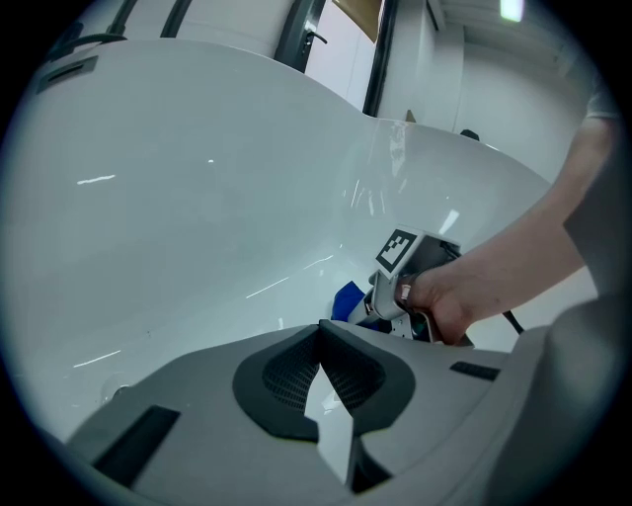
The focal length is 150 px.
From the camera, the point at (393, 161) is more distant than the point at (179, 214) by 6 in.
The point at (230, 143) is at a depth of 8 in.
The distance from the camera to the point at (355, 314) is 9 in.
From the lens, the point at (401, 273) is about 6 in away.
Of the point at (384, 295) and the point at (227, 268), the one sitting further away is the point at (227, 268).
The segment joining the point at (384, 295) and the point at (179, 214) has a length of 13 in.
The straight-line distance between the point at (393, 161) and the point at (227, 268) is 20 in.
